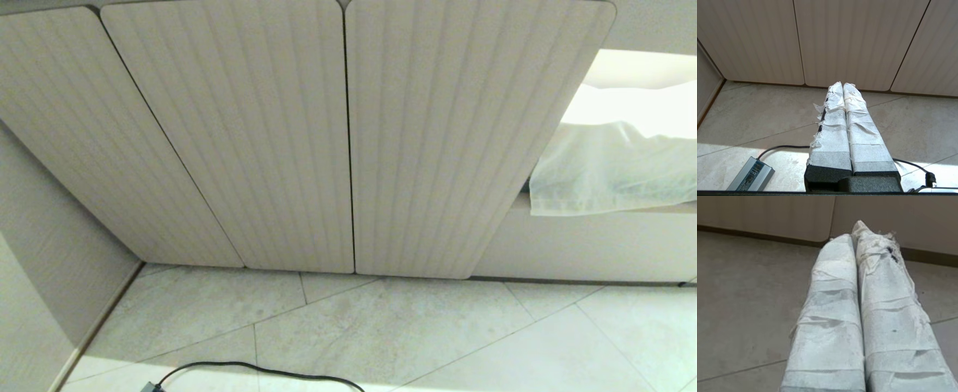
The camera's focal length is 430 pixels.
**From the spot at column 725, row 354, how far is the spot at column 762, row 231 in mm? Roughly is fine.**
Measured point to point, the spot at column 725, row 354 and the spot at column 762, row 231 are 252 millimetres apart.

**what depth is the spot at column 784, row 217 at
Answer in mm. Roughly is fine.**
From the lens, the spot at column 784, row 217 is about 821 millimetres away.

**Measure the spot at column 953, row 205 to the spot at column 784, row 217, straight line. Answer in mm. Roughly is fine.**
Straight-line distance, the spot at column 953, row 205 to the spot at column 784, row 217: 309 millimetres.

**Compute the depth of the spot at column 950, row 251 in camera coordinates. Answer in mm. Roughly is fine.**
The range from the camera to the spot at column 950, row 251 is 872 millimetres.

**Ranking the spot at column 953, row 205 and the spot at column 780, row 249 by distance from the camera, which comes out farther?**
From the camera's viewpoint, the farther of the spot at column 953, row 205 and the spot at column 780, row 249 is the spot at column 780, row 249.

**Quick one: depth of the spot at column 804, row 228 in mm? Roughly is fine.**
The spot at column 804, row 228 sits 843 millimetres from the camera.

